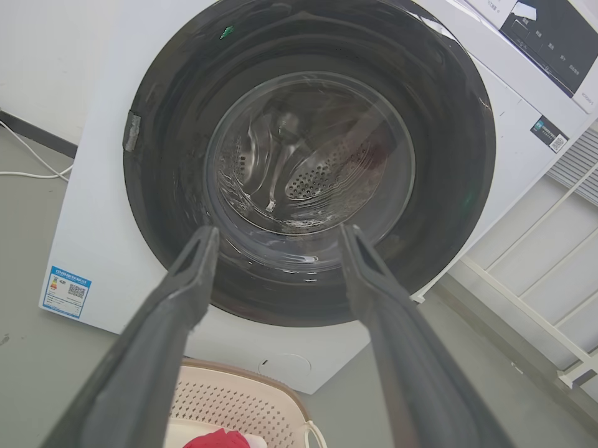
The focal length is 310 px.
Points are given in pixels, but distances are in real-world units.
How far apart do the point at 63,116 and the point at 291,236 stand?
88.3 centimetres

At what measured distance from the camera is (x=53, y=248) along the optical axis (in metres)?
0.474

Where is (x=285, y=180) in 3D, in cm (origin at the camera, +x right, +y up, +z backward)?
(-2.3, 7.3, -50.5)

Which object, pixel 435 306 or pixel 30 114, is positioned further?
pixel 435 306

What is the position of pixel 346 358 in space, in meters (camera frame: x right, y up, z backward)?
(0.101, -0.288, -0.666)

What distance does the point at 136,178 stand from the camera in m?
0.395

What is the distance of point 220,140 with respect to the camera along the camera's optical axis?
42.8 centimetres

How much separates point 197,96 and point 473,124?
1.125 feet

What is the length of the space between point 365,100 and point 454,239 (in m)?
0.242

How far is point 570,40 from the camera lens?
1.336ft

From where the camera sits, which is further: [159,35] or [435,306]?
[435,306]

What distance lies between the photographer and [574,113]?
44.0 centimetres

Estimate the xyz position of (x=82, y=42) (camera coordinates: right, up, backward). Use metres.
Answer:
(-0.610, 0.515, -0.797)

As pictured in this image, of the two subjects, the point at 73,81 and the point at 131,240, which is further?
the point at 73,81

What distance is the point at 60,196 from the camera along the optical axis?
0.814 m

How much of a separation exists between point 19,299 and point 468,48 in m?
0.865

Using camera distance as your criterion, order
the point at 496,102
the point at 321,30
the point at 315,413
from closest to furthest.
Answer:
the point at 321,30 → the point at 496,102 → the point at 315,413

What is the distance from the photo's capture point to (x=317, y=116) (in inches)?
17.13

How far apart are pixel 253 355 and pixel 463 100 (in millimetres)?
582

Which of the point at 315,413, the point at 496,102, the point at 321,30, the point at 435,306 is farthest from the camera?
the point at 435,306

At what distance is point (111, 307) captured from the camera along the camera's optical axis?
0.548 meters

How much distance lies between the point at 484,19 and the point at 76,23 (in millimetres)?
983

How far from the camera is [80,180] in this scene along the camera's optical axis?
1.383 feet
